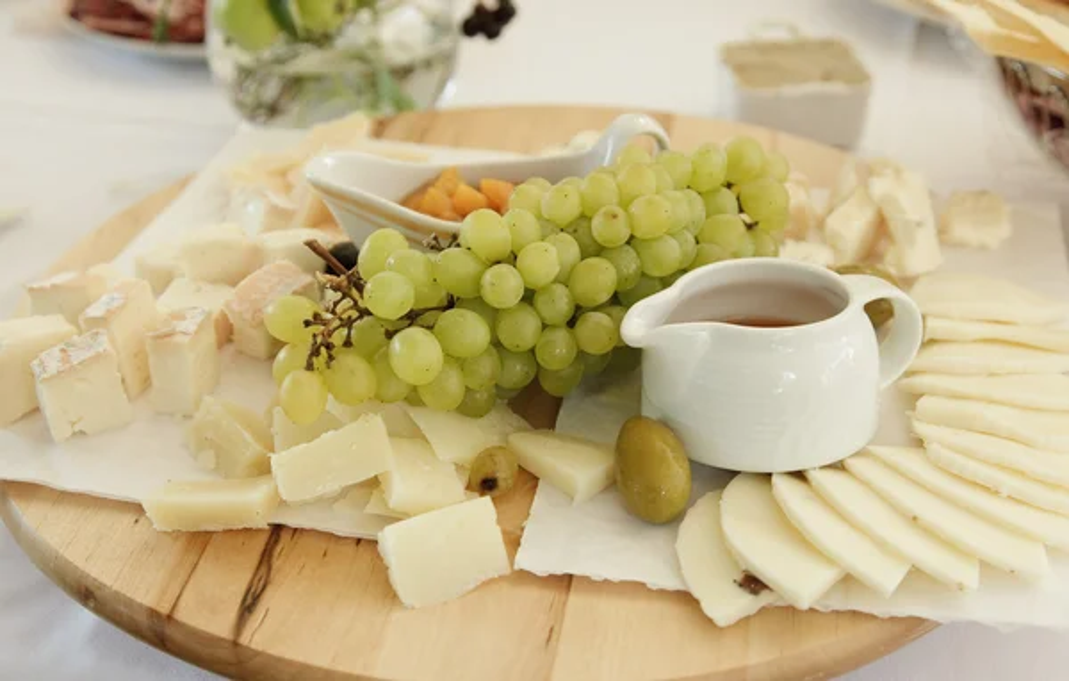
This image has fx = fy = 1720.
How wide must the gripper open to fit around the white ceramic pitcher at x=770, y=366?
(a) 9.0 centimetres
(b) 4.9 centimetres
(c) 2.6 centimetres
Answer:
(a)
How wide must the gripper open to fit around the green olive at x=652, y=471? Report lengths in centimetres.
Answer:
2.4 centimetres
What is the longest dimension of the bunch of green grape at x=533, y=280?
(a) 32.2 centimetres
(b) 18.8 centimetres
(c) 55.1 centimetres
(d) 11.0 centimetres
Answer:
(b)
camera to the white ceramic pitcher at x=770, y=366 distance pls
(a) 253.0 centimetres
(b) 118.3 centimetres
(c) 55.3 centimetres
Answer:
(c)
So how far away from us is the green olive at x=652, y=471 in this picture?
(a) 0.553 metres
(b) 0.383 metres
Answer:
(a)
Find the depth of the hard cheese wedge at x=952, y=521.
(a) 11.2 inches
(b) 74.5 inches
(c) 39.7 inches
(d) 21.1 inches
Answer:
(d)
